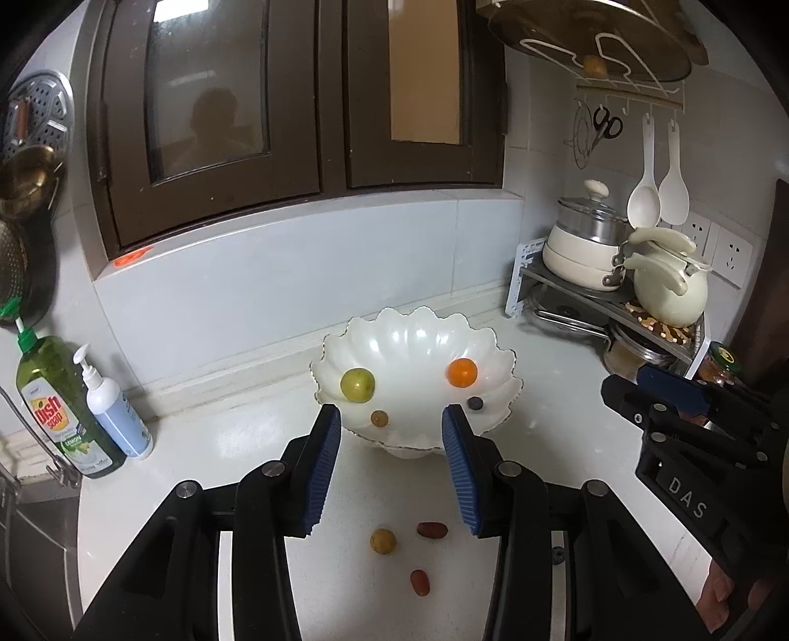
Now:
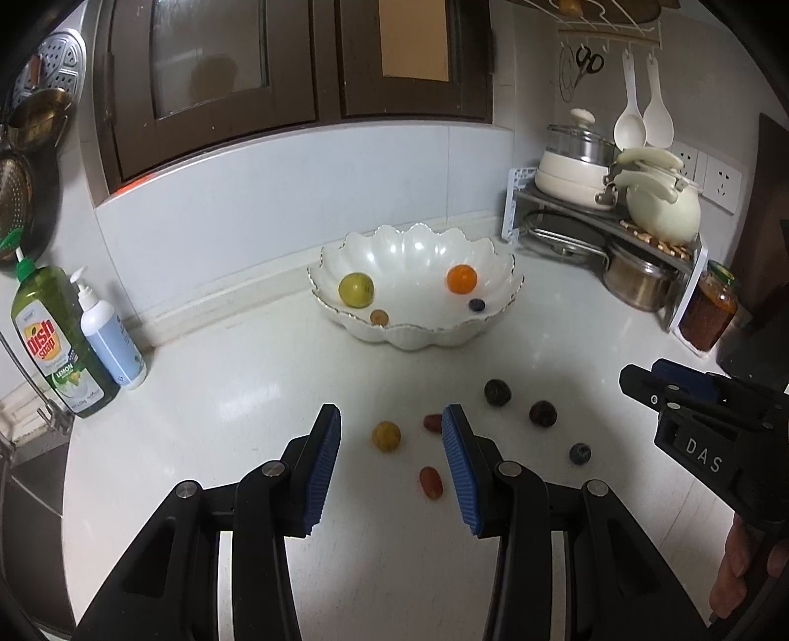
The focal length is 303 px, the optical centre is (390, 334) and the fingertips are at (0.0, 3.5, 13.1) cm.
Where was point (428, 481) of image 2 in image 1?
[418, 582]
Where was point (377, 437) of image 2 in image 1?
[375, 544]
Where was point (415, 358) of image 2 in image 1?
[413, 467]
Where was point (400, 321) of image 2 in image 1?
[399, 423]
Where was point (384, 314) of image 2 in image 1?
[385, 415]
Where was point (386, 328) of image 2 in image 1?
[386, 431]
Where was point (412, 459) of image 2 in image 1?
[405, 562]
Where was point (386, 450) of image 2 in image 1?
[382, 553]
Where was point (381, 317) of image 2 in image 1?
[382, 419]
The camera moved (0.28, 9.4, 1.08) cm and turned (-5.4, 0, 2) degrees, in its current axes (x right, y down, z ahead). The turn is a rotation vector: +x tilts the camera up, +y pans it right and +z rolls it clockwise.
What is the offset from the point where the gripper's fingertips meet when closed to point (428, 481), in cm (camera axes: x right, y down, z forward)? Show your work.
Same point in image 1: (418, 582)
Lens distortion: too large to triangulate
Depth ≈ 22.7 cm
Right of the camera ≈ 3.1 cm
Down from the camera ≈ 12.1 cm
From the fingertips = (right, down, depth) - fingertips = (3.1, 12.1, 22.7) - (0.0, 3.5, 13.1) = (3.1, 8.6, 9.6) cm
Is that point where the fingertips would close? no
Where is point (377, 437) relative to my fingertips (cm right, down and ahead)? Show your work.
Same point in image 1: (375, 544)
Lens distortion: too large to triangulate
Depth ≈ 25.6 cm
Right of the camera ≈ -1.1 cm
Down from the camera ≈ 9.1 cm
From the fingertips = (right, down, depth) - fingertips = (-1.1, 9.1, 25.6) - (0.0, 3.5, 13.1) = (-1.1, 5.6, 12.5) cm
Is that point where the fingertips would close? no
